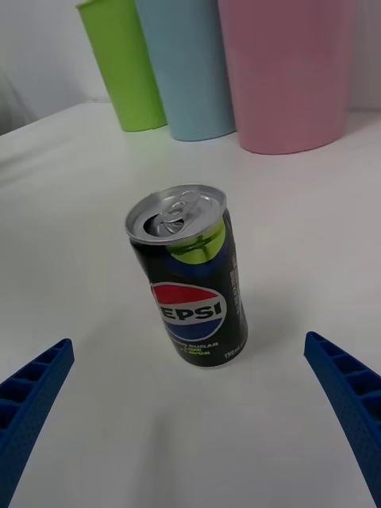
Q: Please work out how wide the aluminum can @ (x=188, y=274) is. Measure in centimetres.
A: Around 4.6 cm
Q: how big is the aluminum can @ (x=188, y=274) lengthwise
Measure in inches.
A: Around 4.4 in
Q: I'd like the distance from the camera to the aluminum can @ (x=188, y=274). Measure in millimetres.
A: Around 148 mm
